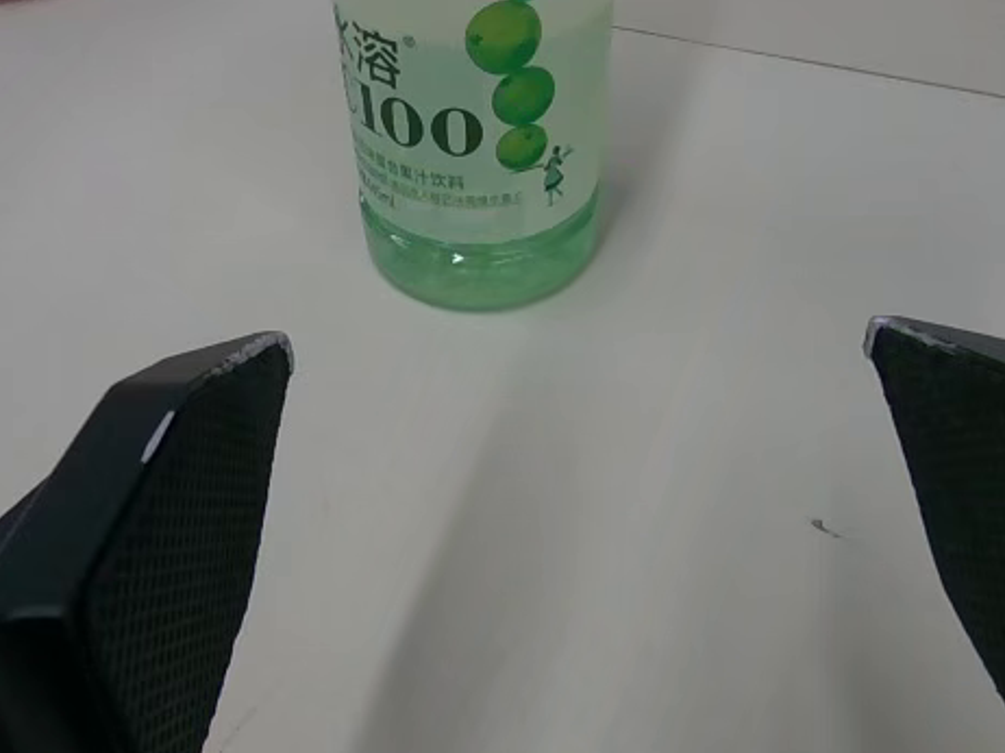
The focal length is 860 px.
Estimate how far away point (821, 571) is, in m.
0.160
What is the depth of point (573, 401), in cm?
19.4
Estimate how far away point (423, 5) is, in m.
0.161
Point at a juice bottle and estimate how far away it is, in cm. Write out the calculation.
Pixel: (468, 59)
Edges: (338, 43), (610, 43)
Size in pixels = 610 - 338 = 272 px
Real size ≈ 5.7 cm
Distance from the camera = focal length · real size / size in pixels = 860 · 5.7 / 272 = 18.0 cm
